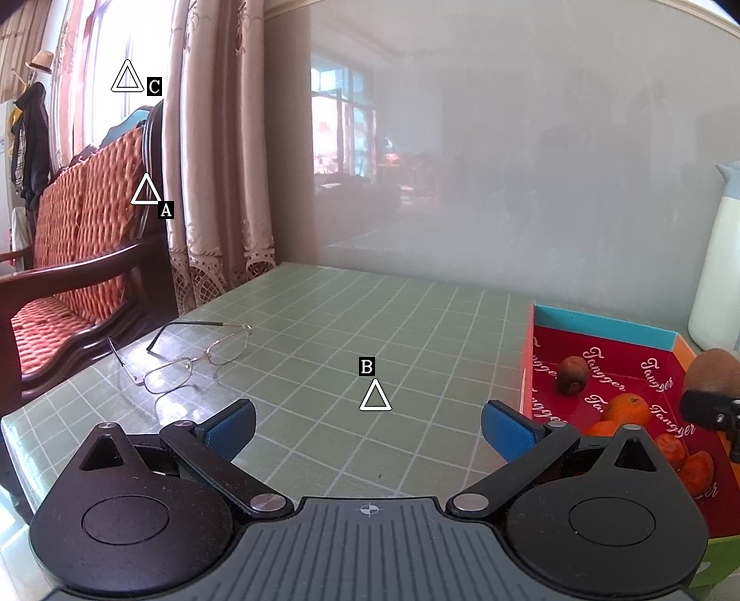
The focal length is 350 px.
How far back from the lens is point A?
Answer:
~0.595 m
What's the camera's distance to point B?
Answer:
~0.273 m
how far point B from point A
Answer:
~0.678 m
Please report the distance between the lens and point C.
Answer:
~0.821 m
